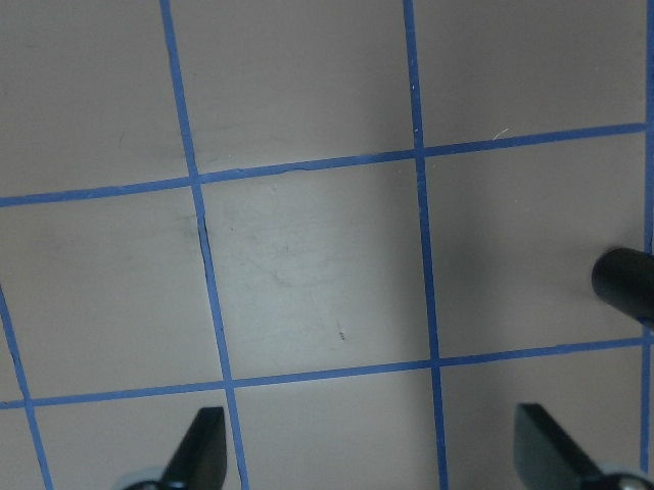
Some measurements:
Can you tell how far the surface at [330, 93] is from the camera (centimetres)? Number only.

48.7

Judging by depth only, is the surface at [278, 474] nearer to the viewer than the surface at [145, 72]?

No.

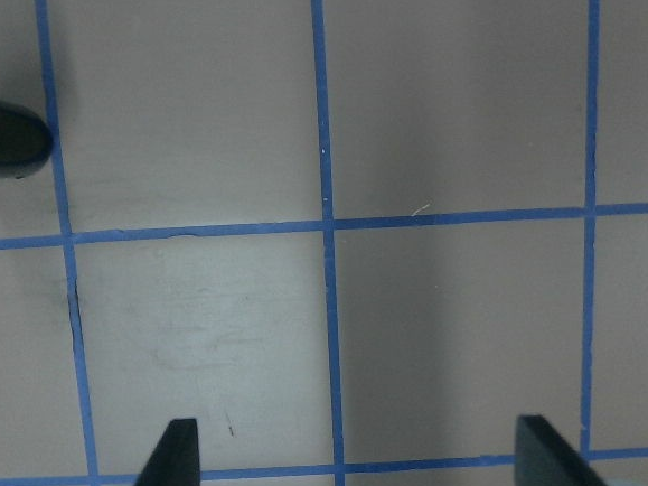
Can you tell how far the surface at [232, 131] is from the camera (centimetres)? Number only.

46.2

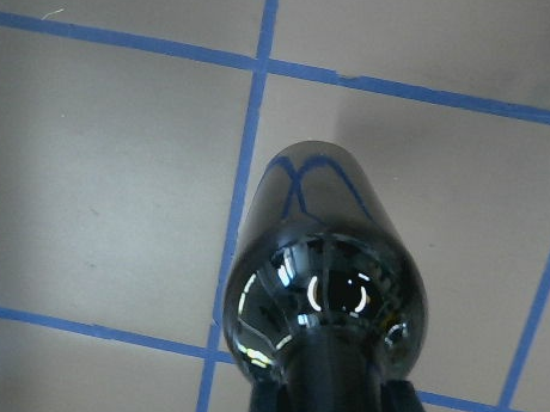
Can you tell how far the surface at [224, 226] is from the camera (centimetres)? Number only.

43.4

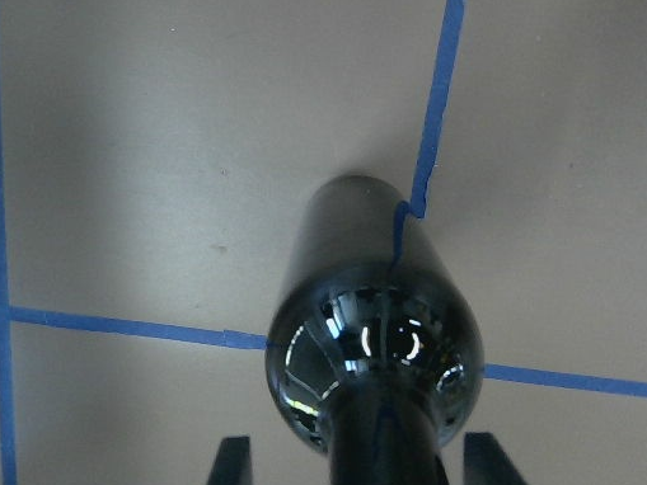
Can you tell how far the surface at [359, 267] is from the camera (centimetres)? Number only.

19.1

